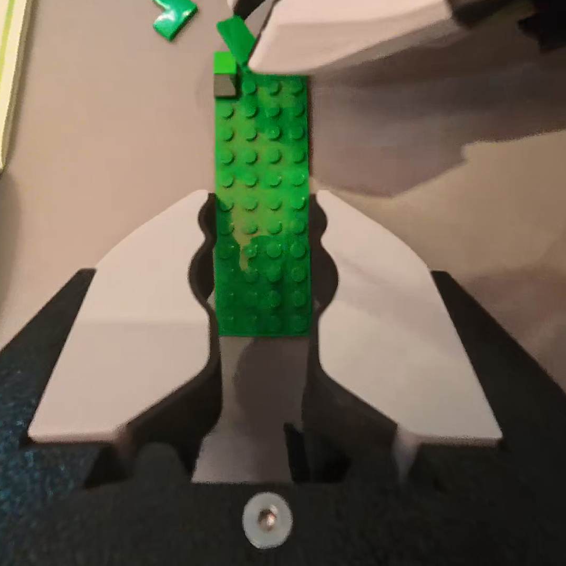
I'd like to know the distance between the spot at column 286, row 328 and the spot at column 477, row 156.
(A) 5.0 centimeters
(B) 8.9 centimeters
(B)
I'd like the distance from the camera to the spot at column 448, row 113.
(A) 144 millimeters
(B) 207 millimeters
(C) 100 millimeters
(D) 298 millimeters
(A)
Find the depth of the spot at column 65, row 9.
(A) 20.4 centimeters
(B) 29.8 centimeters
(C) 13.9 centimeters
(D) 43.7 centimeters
(C)
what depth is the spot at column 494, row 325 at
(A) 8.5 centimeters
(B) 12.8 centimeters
(A)
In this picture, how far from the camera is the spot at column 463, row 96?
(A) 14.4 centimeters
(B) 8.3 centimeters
(A)
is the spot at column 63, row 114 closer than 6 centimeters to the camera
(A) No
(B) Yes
(A)
